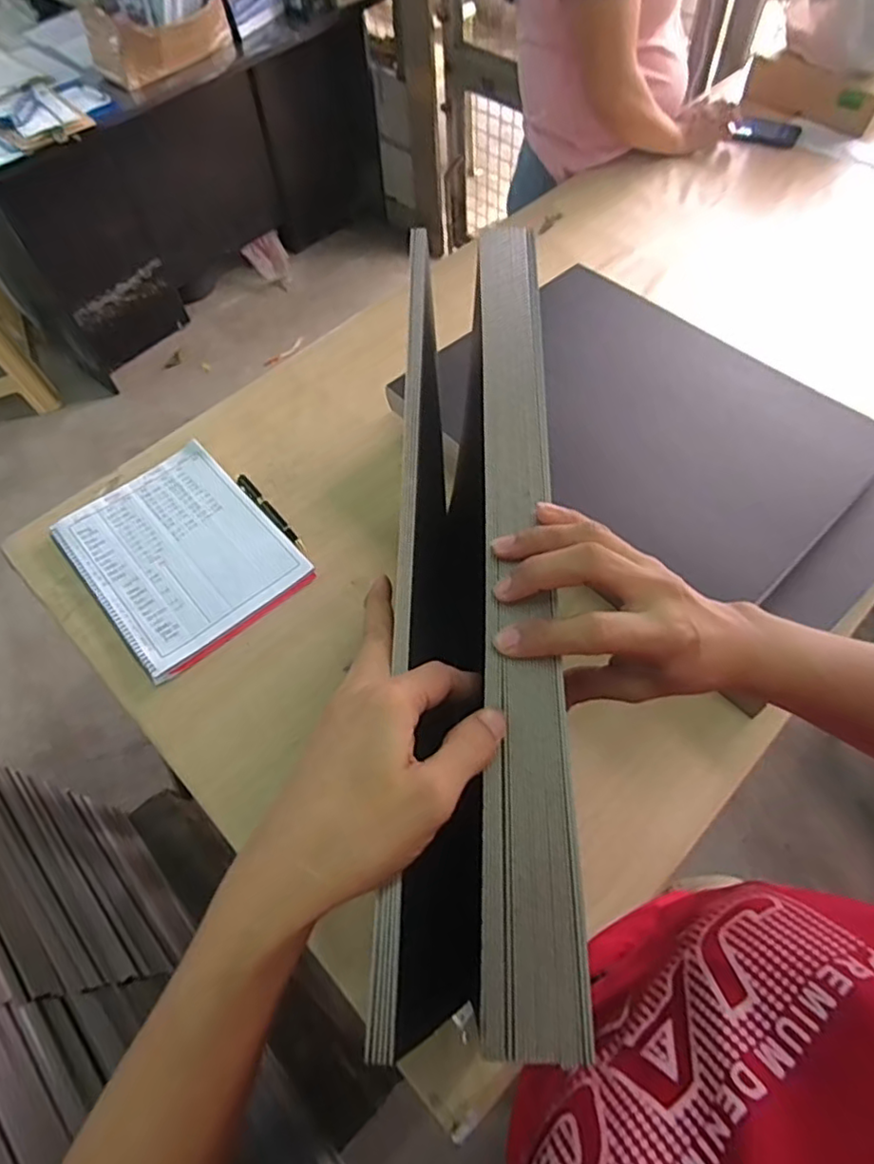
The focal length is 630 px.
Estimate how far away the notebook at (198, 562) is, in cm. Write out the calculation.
Edges: (100, 608), (261, 496)
True size ≈ 24.3 cm
Apparent size = √((261 − 100)² + (608 − 496)²) = 196 px
Distance = focal length × true size / apparent size = 630 × 24.3 / 196 = 78.1 cm
